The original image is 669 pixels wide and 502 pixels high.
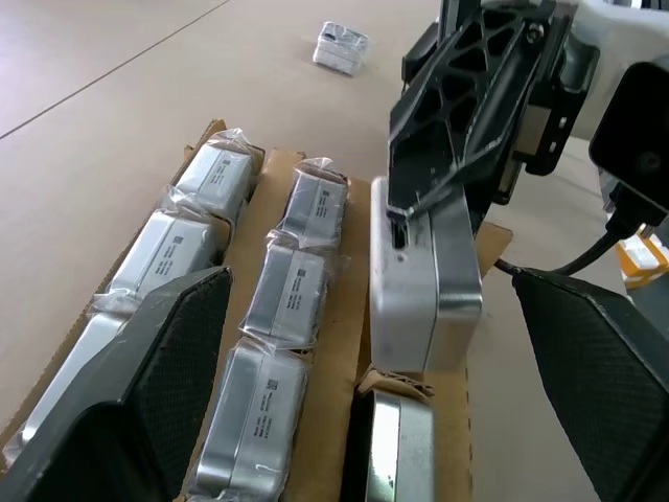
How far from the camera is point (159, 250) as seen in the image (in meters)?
0.145

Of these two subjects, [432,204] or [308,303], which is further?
[308,303]

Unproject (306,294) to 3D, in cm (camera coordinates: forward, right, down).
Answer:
(14.9, -1.0, 1.4)

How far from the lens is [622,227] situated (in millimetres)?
146

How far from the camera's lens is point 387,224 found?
0.310ft

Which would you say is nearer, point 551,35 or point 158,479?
point 158,479

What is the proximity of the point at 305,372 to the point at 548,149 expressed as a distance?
4.18 inches

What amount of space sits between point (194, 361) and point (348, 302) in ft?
0.311

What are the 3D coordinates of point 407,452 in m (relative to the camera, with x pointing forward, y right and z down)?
(0.126, 0.022, 0.061)

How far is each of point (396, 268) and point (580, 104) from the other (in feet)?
0.260

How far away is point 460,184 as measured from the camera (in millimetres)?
92

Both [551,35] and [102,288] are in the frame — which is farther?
[102,288]

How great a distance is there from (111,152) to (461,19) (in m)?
0.194

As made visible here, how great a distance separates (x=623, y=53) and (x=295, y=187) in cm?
12.5

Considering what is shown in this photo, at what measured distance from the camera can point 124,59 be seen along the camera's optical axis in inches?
11.03

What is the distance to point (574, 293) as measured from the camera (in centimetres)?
7.6

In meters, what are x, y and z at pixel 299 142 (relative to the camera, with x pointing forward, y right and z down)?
(0.275, -0.023, -0.075)

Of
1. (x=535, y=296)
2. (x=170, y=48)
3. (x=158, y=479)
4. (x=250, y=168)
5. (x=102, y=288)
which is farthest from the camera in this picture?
(x=170, y=48)

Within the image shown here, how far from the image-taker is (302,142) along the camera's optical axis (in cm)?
27.6

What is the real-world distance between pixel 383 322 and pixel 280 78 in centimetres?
28.0

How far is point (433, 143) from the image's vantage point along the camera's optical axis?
9.3 cm

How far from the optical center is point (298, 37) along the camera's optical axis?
0.364 meters

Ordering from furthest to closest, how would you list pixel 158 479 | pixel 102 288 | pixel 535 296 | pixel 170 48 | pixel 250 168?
pixel 170 48 > pixel 250 168 > pixel 102 288 > pixel 535 296 > pixel 158 479
